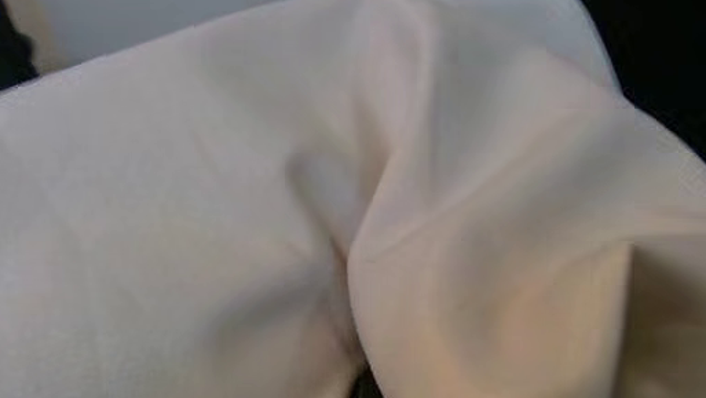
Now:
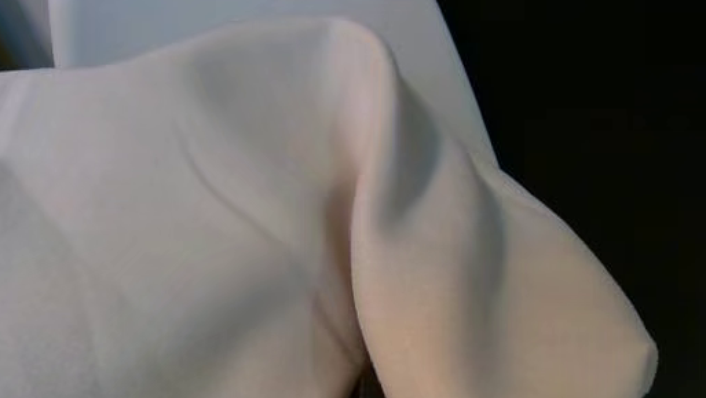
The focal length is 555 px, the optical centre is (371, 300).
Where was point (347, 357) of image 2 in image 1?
moved
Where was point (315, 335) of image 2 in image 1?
moved
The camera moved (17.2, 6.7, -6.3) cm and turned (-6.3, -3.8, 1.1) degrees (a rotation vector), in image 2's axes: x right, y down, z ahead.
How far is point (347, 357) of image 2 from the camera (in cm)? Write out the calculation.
Match in image 1: it moved, so can't triangulate
Depth by eye ≈ 8.3 cm
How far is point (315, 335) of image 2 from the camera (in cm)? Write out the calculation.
Match in image 1: it moved, so can't triangulate
Depth by eye ≈ 8.5 cm
